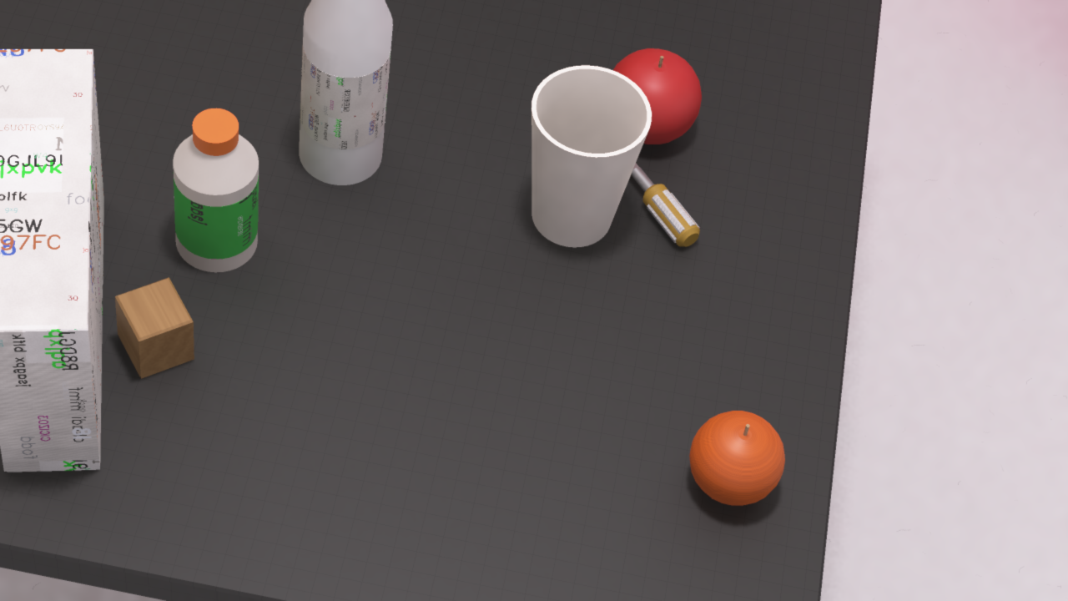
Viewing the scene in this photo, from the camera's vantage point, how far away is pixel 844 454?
89.04 inches

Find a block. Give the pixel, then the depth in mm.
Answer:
[154, 327], 1475 mm

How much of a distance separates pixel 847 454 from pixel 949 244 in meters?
0.307

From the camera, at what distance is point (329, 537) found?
1.449 m

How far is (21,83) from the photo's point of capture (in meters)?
1.442

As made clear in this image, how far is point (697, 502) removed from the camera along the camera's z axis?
149.4 centimetres

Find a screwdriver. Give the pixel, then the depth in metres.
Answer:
(667, 210), 1.613 metres

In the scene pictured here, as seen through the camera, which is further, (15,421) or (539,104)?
(539,104)

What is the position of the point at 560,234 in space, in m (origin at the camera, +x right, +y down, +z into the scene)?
(0.019, -0.047, 1.598)

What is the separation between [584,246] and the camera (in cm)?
161.1

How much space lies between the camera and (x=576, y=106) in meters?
1.582

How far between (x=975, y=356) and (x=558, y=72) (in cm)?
93.8

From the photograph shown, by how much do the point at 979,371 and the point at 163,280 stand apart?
1102 millimetres

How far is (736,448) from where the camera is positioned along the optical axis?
4.774 feet

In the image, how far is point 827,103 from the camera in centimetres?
171.8

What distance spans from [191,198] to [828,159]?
0.483 metres

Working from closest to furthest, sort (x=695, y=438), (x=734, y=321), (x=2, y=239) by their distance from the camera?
(x=2, y=239), (x=695, y=438), (x=734, y=321)

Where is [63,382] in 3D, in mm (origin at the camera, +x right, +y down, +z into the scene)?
(-286, 50, 1377)

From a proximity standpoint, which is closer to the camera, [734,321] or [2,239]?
[2,239]
